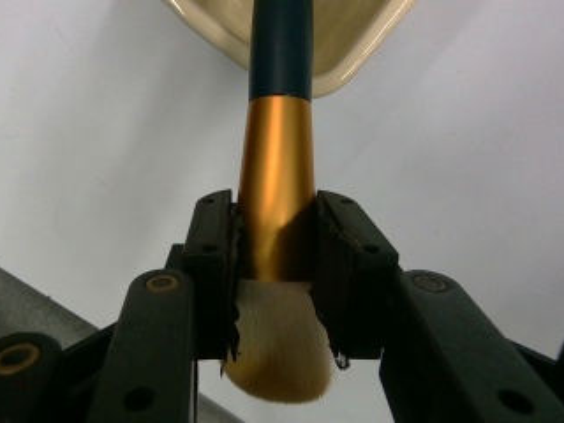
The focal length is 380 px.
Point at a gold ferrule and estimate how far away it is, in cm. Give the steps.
Position in the image: (275, 189)
Opposite edges: (276, 96), (276, 281)
Apparent size = 281 - 96 = 185 px
Physical size ≈ 4.7 cm
Depth = focal length × physical size / apparent size = 380 × 4.7 / 185 = 9.7 cm
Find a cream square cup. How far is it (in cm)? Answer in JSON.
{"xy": [337, 20], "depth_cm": 20.8}
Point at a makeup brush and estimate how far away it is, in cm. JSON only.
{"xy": [281, 369], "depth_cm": 9.2}
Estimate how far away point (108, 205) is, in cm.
27.6
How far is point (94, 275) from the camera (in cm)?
30.1
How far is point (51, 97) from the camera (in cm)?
25.4
